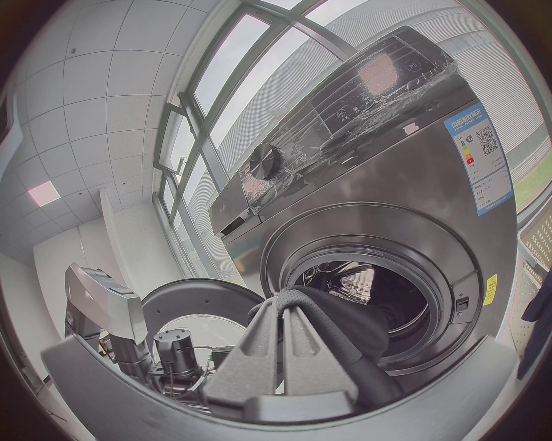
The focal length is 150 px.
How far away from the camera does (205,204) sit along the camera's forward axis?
1930 millimetres

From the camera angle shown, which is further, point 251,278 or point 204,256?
point 204,256

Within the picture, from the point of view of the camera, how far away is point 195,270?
3085mm

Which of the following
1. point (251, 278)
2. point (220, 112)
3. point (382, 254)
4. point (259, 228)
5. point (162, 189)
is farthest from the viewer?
point (162, 189)

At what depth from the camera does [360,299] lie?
0.507 m

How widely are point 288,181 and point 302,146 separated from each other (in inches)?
2.11

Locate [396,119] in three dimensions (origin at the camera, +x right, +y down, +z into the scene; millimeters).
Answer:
(124, -104, 110)

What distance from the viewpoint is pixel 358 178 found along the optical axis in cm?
16.1

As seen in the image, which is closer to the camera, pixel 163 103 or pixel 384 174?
pixel 384 174

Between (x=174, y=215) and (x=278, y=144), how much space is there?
3564mm

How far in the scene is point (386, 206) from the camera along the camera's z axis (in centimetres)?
15.2

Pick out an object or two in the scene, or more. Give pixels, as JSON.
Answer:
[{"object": "fabric", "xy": [344, 327]}]

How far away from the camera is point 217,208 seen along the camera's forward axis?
378 mm

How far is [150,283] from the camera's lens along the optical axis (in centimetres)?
247.0

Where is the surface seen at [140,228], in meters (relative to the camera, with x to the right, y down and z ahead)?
(-3.282, 0.221, 2.784)

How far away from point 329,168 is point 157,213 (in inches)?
172.23

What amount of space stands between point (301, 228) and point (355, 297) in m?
0.499

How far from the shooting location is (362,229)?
0.185 m
